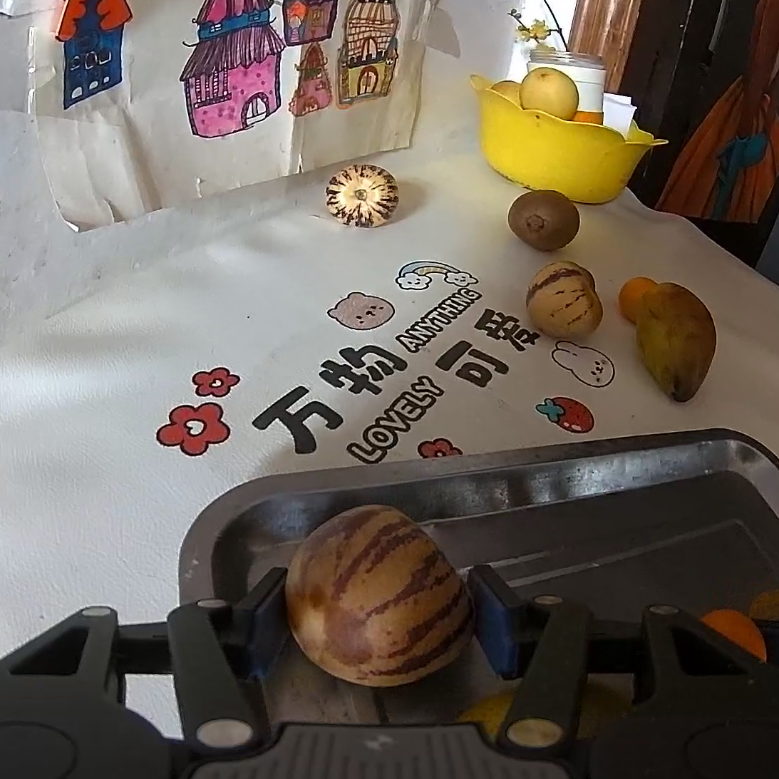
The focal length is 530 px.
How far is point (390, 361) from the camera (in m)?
0.268
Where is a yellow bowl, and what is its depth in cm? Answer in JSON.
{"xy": [554, 147], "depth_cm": 42.3}
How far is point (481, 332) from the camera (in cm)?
29.8
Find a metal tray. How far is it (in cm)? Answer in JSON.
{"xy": [589, 472], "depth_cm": 22.1}
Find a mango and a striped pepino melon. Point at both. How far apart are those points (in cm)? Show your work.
Mango: pixel (676, 338), depth ≈ 26.7 cm
Striped pepino melon: pixel (378, 591), depth ≈ 12.1 cm
Offset in the image plane ≈ 19.8 cm
Depth offset = 26.7 − 12.1 = 14.6 cm
Distance = √(offset in the image plane² + depth offset²) = √(19.8² + 14.6²) = 24.6 cm
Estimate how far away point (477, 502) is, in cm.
20.5
